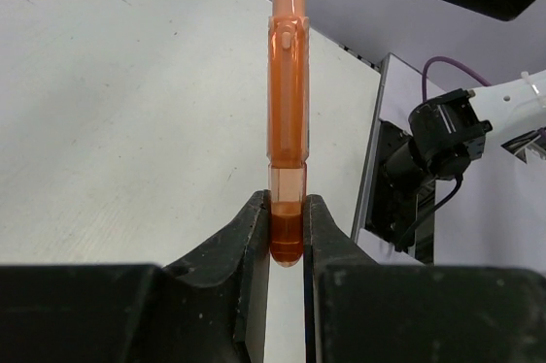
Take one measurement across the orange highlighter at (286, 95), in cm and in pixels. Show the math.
True size: about 1.3 cm
Edge pixels: (268, 95), (308, 95)
Size in pixels = 308 - 268 = 40 px
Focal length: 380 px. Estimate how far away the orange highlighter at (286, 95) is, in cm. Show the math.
Distance = focal length * true size / size in pixels = 380 * 1.3 / 40 = 12.3 cm
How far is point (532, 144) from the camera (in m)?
0.830
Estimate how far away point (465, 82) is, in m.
0.726
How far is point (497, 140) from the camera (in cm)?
42.3
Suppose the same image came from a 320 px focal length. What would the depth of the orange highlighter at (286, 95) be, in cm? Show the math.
Distance = focal length * true size / size in pixels = 320 * 1.3 / 40 = 10.4 cm
